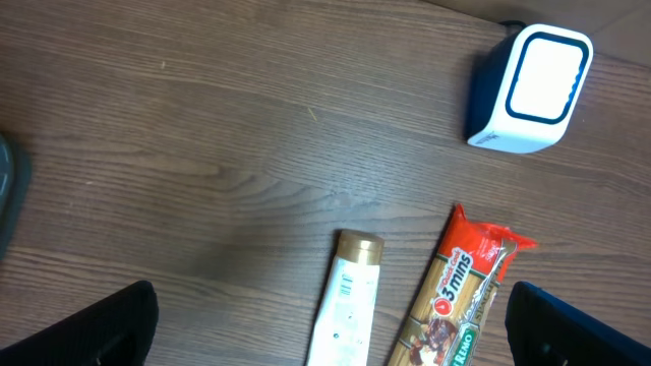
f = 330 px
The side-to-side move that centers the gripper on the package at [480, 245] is 17 cm right.
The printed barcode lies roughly 26 cm from the fingertips.
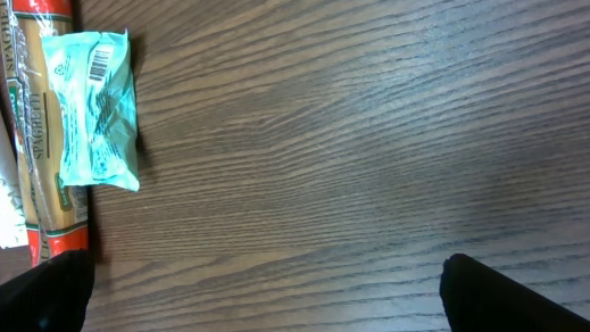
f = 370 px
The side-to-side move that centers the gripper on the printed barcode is 13 cm left.
